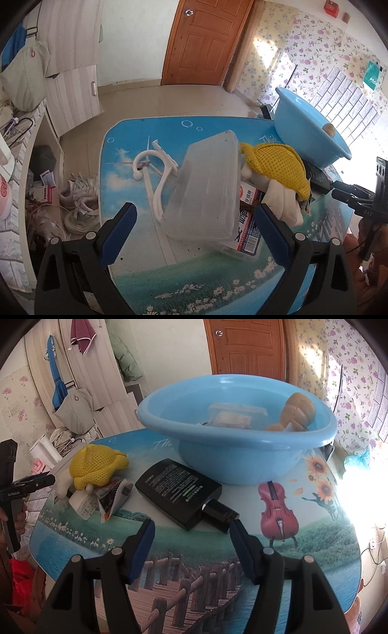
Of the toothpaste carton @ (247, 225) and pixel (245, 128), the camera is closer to the toothpaste carton @ (247, 225).
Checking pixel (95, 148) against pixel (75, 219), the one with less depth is pixel (75, 219).
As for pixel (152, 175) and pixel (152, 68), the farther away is pixel (152, 68).
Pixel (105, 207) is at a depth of 13cm.
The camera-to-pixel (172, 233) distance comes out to 12cm.
